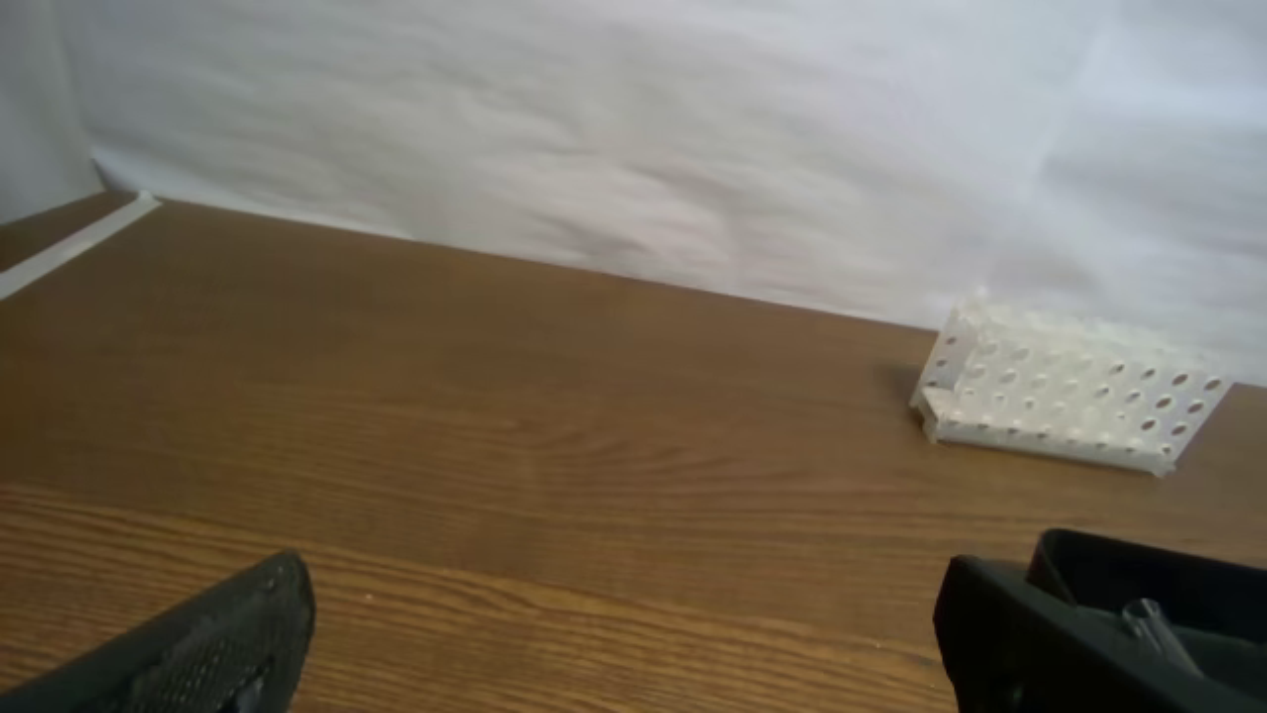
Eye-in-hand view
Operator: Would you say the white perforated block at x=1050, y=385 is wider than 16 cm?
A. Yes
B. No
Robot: B. No
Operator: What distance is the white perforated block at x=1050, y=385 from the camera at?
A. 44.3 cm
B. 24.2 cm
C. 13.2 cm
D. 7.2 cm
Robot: A. 44.3 cm
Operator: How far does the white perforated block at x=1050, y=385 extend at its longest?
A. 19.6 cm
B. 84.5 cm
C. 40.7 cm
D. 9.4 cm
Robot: A. 19.6 cm
